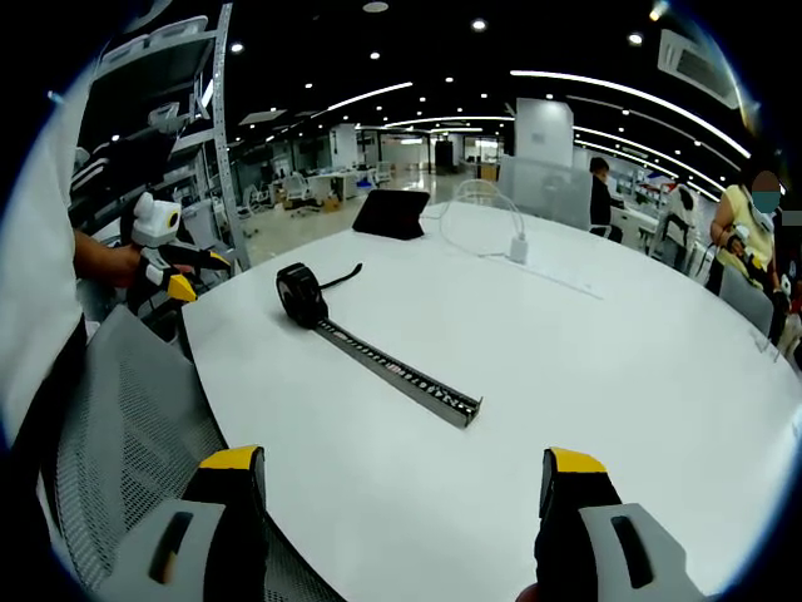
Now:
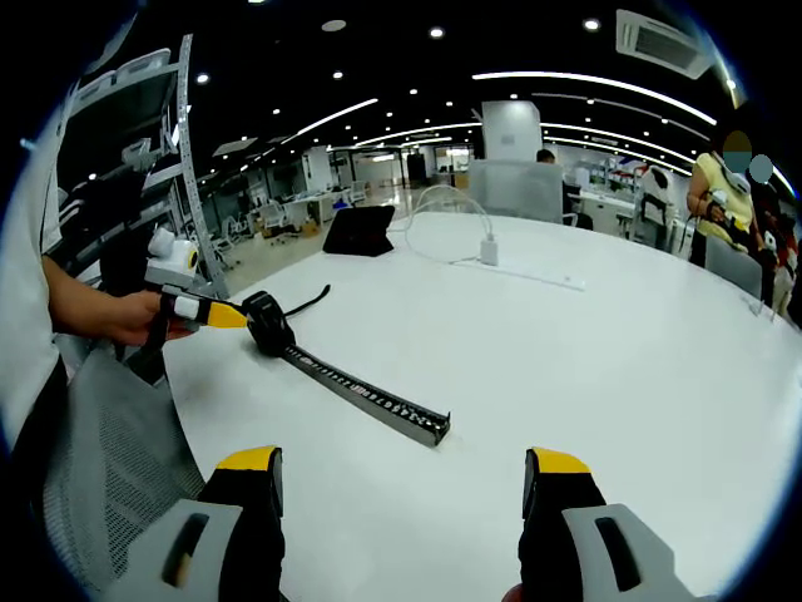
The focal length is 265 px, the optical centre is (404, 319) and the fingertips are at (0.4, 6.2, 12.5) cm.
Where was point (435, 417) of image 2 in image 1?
[467, 401]
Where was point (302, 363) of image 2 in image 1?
[336, 337]
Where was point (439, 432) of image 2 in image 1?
[470, 414]
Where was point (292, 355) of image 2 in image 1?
[325, 329]
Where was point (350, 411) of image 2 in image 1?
[382, 388]
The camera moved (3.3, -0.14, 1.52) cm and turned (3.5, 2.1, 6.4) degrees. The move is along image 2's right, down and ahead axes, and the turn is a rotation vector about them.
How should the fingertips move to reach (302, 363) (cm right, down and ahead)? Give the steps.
In image 1: (336, 337)
Lens distortion: too large to triangulate
Depth ≈ 31.7 cm
Right of the camera ≈ -12.9 cm
Down from the camera ≈ 5.6 cm
From the fingertips = (right, down, depth) − fingertips = (-12.9, 5.6, 31.7) − (0.4, 6.2, 12.5) = (-13.3, -0.6, 19.2) cm
Would closing now pinch that exact spot? no
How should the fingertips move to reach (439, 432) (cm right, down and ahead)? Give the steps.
In image 1: (470, 414)
Lens distortion: too large to triangulate
Depth ≈ 21.1 cm
Right of the camera ≈ 3.0 cm
Down from the camera ≈ 9.6 cm
From the fingertips = (right, down, depth) − fingertips = (3.0, 9.6, 21.1) − (0.4, 6.2, 12.5) = (2.6, 3.4, 8.6) cm
Would closing now pinch that exact spot? no
